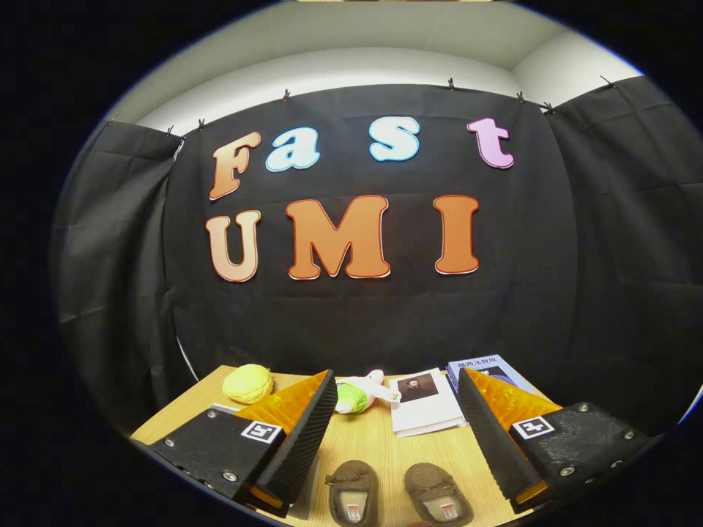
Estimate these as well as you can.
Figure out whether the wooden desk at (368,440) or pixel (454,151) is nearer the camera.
The wooden desk at (368,440).
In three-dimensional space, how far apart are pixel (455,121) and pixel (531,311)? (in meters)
0.916 m.
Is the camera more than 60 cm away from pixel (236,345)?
Yes.
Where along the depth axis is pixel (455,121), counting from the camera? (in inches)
28.9 in.
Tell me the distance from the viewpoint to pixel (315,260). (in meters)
0.830 m.
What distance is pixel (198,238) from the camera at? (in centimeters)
91.1 cm.
